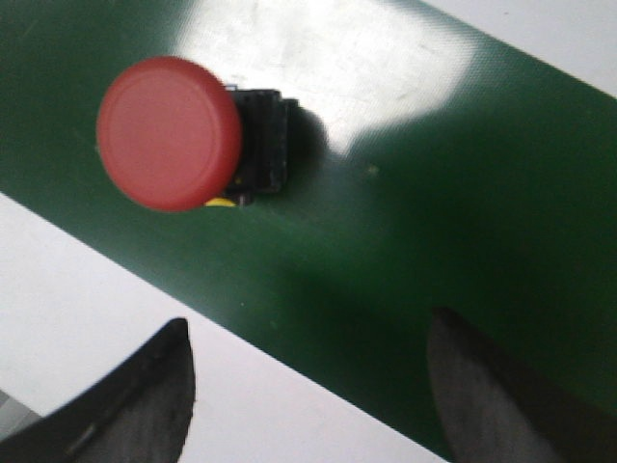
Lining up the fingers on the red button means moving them 30 mm to the left and 56 mm up.
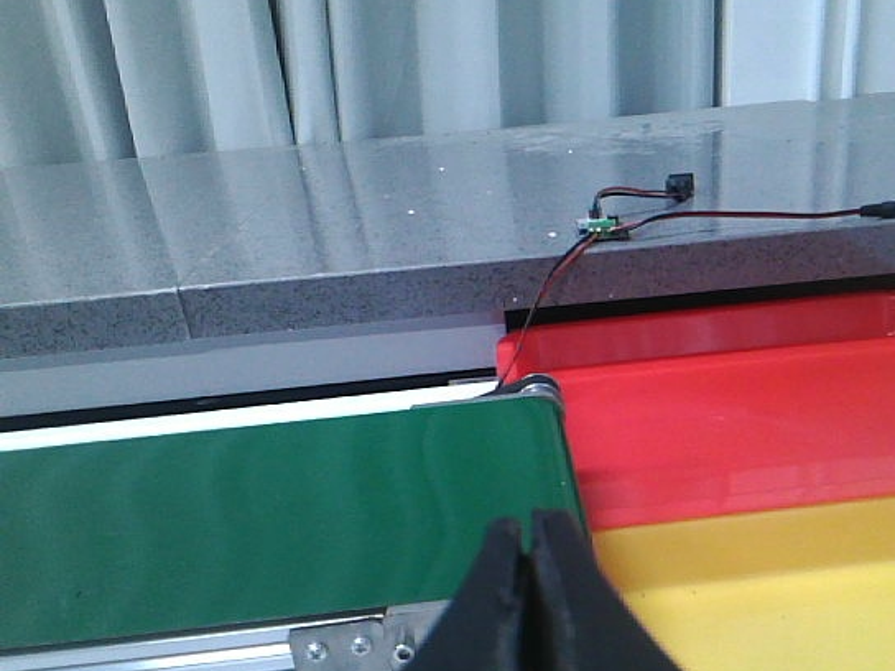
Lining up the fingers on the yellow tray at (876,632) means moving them 146 mm to the right and 160 mm down.
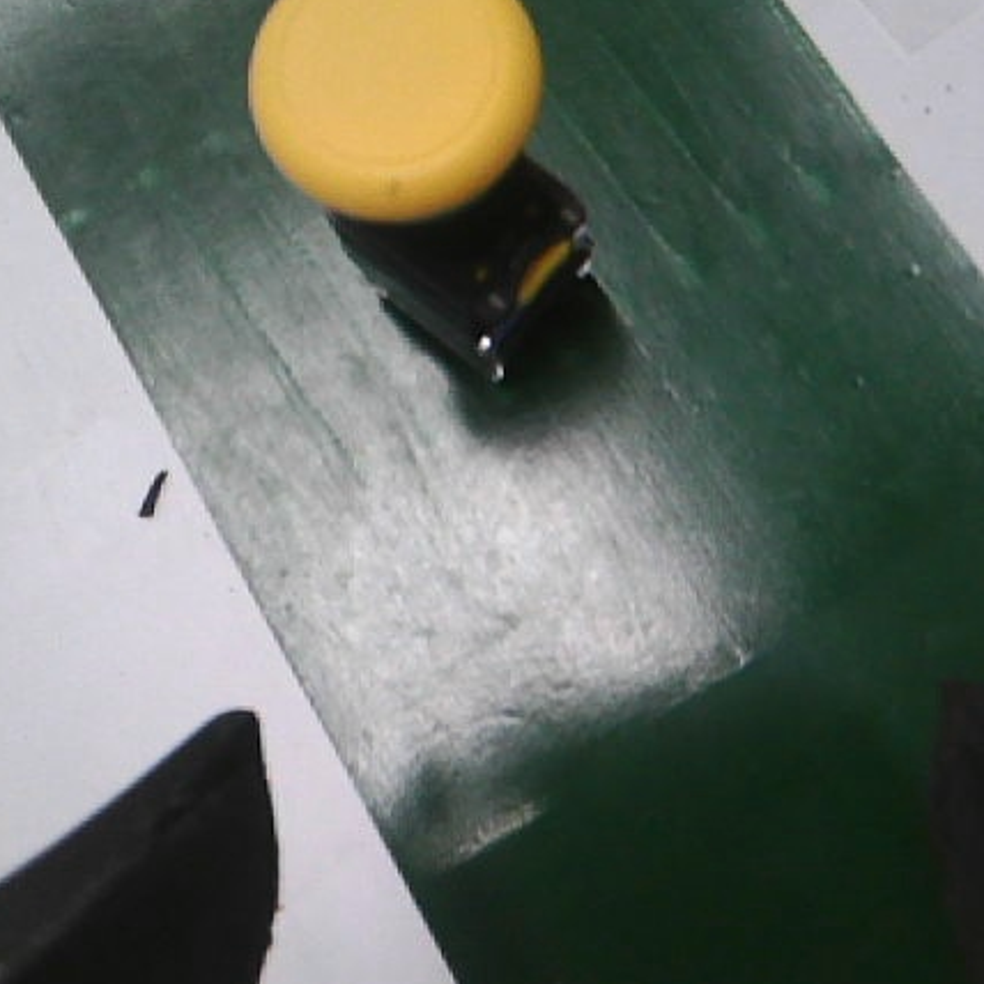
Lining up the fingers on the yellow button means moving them 28 mm to the left and 69 mm up.
